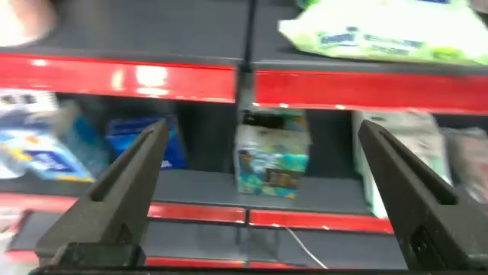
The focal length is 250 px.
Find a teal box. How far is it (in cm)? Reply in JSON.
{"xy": [51, 140], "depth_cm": 50.7}
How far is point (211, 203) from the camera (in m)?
0.618
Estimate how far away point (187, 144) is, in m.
0.711
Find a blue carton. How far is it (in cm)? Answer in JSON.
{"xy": [124, 130], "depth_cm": 55.2}
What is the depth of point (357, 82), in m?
0.269
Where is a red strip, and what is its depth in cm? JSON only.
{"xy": [310, 90], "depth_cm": 27.3}
